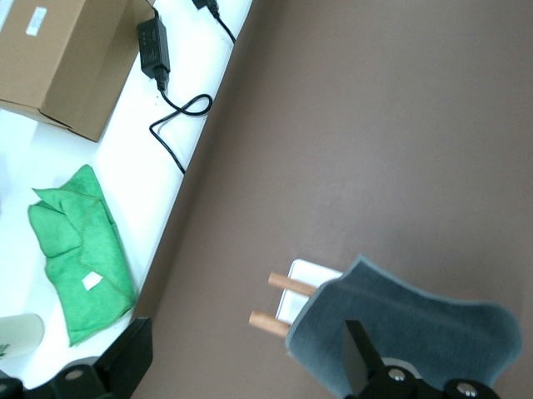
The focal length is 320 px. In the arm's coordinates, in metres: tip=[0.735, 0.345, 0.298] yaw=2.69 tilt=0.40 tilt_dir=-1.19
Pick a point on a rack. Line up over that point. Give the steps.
Rack: pixel (301, 293)
Spot straight below the gripper: (313, 290)
Error right in the picture ~ -0.014 m
Error up in the picture ~ -0.003 m
Picture right, in the arm's axes = (cos(yaw), sin(yaw)) = (cos(2.69), sin(2.69)) = (-0.900, 0.436)
Picture up, in the arm's axes = (-sin(yaw), cos(yaw)) = (-0.436, -0.900)
Move = error right * picture right + error up * picture up = -0.014 * (-0.900, 0.436) + (-0.003) * (-0.436, -0.900) = (0.014, -0.003) m
Target = tip + move = (0.735, 0.345) + (0.014, -0.003) = (0.749, 0.342) m
Length of the move = sqrt(0.014**2 + (-0.003)**2) = 0.014 m
Lined up before the move (within 0.02 m)? 0.014 < 0.02, so yes
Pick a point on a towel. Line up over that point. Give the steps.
Towel: pixel (411, 332)
Spot straight below the gripper: (313, 290)
Error right in the picture ~ 0.094 m
Error up in the picture ~ -0.040 m
Picture right, in the arm's axes = (cos(yaw), sin(yaw)) = (cos(2.69), sin(2.69)) = (-0.900, 0.436)
Picture up, in the arm's axes = (-sin(yaw), cos(yaw)) = (-0.436, -0.900)
Move = error right * picture right + error up * picture up = 0.094 * (-0.900, 0.436) + (-0.040) * (-0.436, -0.900) = (-0.067, 0.077) m
Target = tip + move = (0.735, 0.345) + (-0.067, 0.077) = (0.668, 0.422) m
Length of the move = sqrt((-0.067)**2 + 0.077**2) = 0.102 m
Lined up before the move (within 0.02 m)? 0.102 >= 0.02, so no
